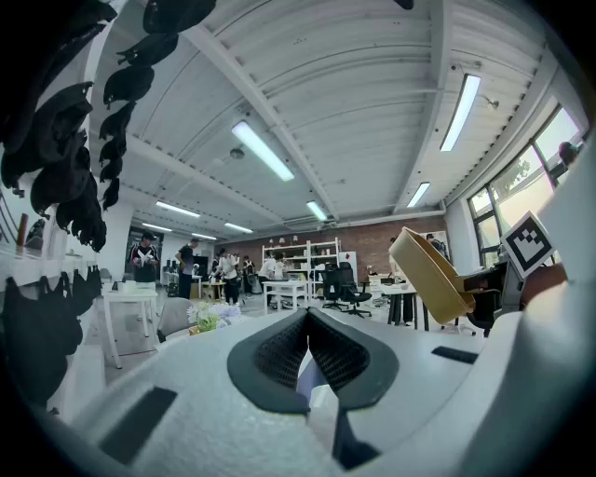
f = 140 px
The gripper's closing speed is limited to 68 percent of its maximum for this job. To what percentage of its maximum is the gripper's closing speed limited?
The gripper's closing speed is limited to 68 percent of its maximum.
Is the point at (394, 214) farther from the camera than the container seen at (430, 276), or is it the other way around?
The point at (394, 214)
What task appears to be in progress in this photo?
Unclear, possibly handling items near hanging caps.
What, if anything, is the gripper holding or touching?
A thin, pointed white and pale-violet piece is visible between the dark gripper pads, but it is unclear whether it is a held object or part of the gripper.
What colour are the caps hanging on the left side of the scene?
The hanging caps are black.
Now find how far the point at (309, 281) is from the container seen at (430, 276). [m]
4.4 m
